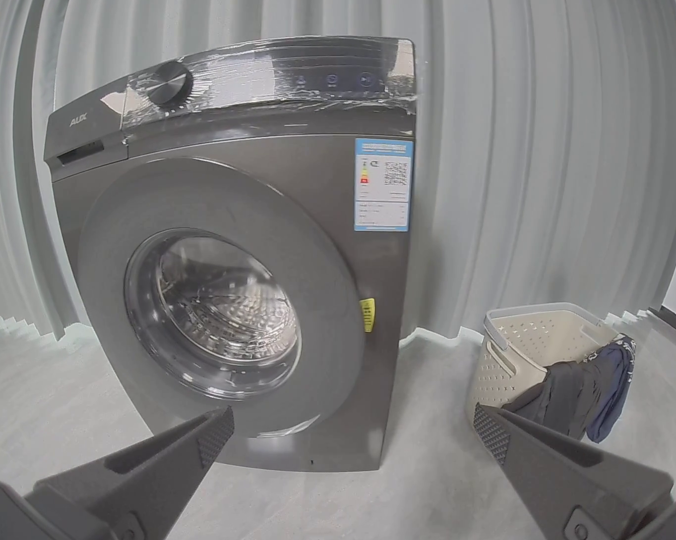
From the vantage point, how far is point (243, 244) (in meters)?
0.301

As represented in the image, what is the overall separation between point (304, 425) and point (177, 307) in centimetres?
32.6

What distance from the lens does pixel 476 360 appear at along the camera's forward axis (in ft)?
2.997

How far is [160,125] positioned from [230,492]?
0.751 meters

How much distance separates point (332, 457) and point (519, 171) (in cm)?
107.0

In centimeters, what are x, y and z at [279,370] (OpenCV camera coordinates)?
(-9.7, 16.6, 40.5)

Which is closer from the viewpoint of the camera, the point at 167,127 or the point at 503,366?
the point at 167,127

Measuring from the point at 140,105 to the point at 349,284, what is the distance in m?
0.356

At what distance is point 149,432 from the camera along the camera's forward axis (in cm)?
59.7

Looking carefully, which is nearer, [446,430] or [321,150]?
[321,150]

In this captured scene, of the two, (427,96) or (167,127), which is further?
(427,96)

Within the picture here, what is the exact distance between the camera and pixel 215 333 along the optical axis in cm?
47.5

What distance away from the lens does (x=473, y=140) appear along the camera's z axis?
0.764 m

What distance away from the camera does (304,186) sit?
0.974ft

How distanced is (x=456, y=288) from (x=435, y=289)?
0.088 m

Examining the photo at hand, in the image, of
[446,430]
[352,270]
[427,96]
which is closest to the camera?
[352,270]

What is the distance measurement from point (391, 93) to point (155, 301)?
1.646 ft

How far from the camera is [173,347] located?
43.6 centimetres

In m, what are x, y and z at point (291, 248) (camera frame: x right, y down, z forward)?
(-0.053, -0.024, 0.289)

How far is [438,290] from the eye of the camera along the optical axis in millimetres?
1011

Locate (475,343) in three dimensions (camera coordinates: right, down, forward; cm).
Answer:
(60.2, 32.1, 102.1)

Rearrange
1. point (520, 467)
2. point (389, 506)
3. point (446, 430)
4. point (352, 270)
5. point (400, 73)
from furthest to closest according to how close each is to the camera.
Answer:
point (446, 430), point (389, 506), point (352, 270), point (400, 73), point (520, 467)

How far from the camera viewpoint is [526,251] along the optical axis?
943 millimetres
